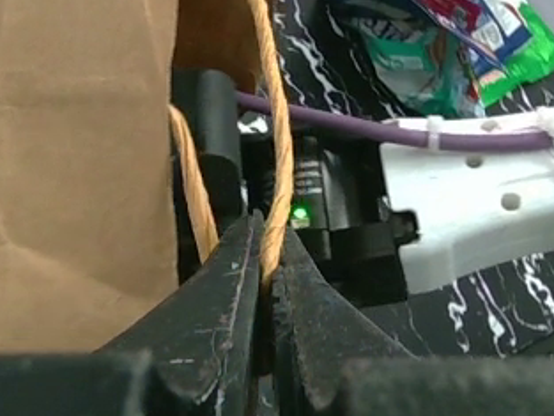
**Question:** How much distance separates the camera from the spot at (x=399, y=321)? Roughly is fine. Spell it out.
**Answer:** Fifty-four centimetres

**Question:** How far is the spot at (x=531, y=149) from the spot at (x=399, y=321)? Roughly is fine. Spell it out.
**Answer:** Twenty-nine centimetres

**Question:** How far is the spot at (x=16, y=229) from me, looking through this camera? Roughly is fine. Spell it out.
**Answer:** Nineteen centimetres

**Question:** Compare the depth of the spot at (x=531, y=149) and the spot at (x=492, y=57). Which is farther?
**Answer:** The spot at (x=492, y=57)

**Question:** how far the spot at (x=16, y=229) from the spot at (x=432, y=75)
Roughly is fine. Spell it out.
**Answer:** Fifty-one centimetres

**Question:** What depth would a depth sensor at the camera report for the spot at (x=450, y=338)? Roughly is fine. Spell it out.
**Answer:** Fifty-six centimetres

